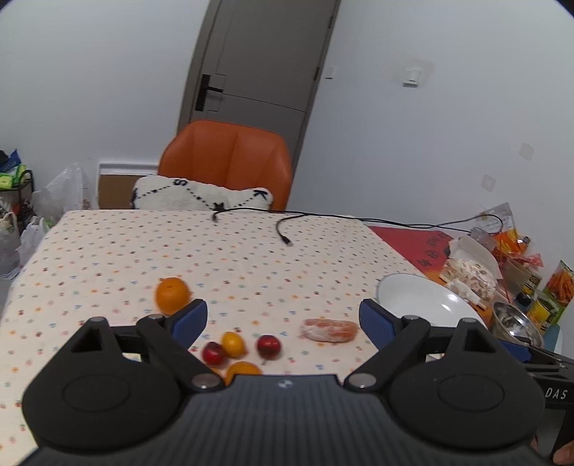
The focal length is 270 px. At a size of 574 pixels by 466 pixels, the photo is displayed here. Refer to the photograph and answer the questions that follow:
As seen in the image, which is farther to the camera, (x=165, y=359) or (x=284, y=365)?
(x=284, y=365)

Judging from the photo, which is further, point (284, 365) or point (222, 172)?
point (222, 172)

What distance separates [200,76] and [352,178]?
3.639 ft

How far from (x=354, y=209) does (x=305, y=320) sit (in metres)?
1.182

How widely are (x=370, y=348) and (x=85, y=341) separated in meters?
0.309

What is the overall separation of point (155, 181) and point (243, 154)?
0.334 m

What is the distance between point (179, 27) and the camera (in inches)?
44.34

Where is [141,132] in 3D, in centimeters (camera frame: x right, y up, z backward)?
(-89.0, 65.7, -137.9)

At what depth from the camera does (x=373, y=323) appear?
0.393ft

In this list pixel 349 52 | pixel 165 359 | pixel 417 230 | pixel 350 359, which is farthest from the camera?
pixel 349 52

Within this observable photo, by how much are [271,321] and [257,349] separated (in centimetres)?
6.0

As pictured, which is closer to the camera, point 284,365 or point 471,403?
point 471,403

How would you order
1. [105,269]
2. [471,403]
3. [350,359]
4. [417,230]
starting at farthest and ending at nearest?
1. [417,230]
2. [105,269]
3. [350,359]
4. [471,403]

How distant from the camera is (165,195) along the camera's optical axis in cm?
78.4

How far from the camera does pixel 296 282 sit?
1.295ft

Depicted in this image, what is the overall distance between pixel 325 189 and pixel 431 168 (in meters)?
0.753

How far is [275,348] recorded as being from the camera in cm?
25.3

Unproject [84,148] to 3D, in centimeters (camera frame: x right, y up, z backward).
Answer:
(-124.8, 56.1, -123.6)

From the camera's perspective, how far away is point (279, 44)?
1434 millimetres

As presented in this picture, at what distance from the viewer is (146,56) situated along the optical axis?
114.6 centimetres

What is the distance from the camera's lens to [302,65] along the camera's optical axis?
5.157ft

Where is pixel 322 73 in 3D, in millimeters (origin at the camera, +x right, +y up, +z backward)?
(265, 1183, -1630)

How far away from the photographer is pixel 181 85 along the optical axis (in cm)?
134.1
